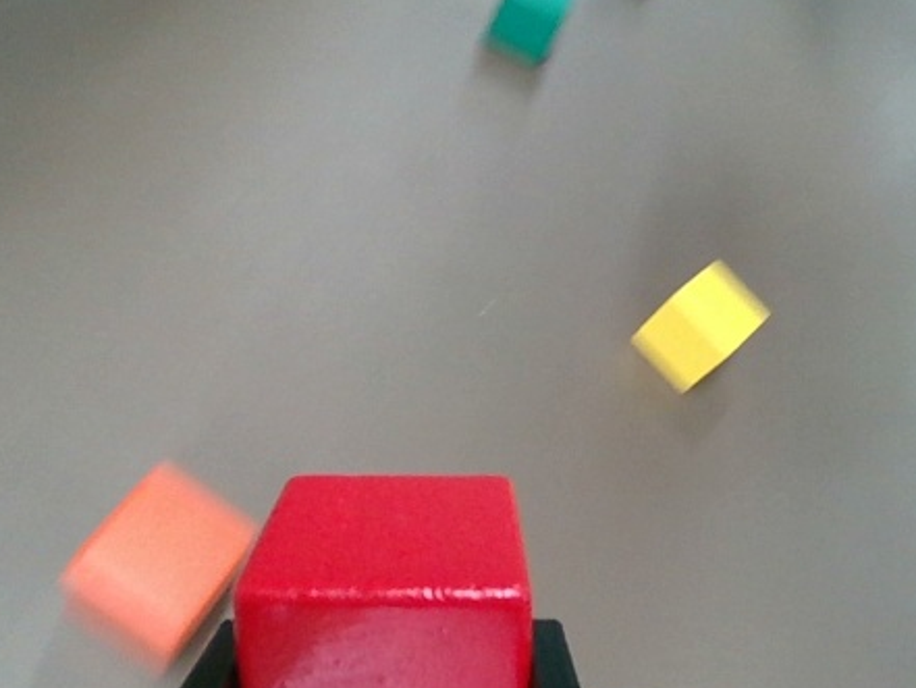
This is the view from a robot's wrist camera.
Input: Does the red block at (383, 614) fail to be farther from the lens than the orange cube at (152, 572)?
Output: yes
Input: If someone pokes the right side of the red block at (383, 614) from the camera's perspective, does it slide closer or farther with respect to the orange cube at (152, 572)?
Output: closer
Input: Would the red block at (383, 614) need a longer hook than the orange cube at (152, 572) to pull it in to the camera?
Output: no
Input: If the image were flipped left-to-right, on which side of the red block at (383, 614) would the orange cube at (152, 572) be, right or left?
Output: right
